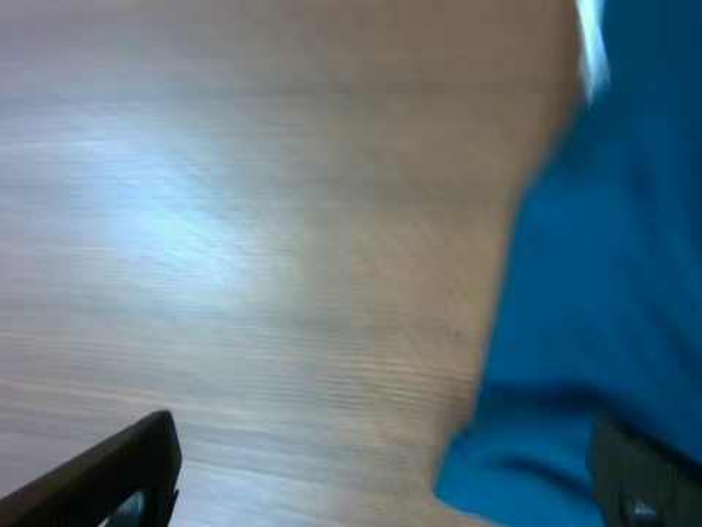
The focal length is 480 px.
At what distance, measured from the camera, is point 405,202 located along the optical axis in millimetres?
207

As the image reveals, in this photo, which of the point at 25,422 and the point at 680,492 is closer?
the point at 680,492

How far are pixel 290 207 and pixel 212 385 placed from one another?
0.309 ft

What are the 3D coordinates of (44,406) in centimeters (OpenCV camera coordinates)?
(-16.0, 7.5, 26.3)

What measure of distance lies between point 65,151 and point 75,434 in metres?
0.146

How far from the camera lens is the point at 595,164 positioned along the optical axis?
180mm

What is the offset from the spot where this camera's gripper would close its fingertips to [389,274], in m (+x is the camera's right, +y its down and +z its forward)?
(0.009, -0.030, 0.115)

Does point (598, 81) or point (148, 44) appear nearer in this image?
point (598, 81)

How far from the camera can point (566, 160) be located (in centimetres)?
18.5

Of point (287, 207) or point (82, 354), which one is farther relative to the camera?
point (82, 354)

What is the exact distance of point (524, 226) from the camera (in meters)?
0.192

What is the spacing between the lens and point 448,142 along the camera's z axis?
20.1 centimetres

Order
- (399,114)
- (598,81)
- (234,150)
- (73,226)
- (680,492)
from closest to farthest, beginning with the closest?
(680,492)
(598,81)
(399,114)
(234,150)
(73,226)

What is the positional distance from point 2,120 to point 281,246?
170 mm

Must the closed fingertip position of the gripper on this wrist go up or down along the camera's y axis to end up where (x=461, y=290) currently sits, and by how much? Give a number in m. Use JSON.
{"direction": "up", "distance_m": 0.023}

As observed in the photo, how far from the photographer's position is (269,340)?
226 mm

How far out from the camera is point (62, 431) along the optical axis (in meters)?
0.260

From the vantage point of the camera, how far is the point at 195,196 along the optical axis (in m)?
0.234

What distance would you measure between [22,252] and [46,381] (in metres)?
0.069

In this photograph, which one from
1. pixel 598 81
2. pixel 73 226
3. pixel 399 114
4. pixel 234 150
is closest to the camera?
pixel 598 81

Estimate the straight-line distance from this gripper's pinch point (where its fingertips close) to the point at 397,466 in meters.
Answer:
0.130

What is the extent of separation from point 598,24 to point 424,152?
0.274 ft

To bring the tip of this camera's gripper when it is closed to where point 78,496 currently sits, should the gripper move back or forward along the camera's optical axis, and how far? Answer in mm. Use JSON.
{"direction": "back", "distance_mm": 28}

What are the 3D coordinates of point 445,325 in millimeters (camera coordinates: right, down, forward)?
(41, 27, 204)

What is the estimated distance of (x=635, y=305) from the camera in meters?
0.181

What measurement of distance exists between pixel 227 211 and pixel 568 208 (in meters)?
0.152

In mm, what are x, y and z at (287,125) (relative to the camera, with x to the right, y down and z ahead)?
(-29, -63, 220)
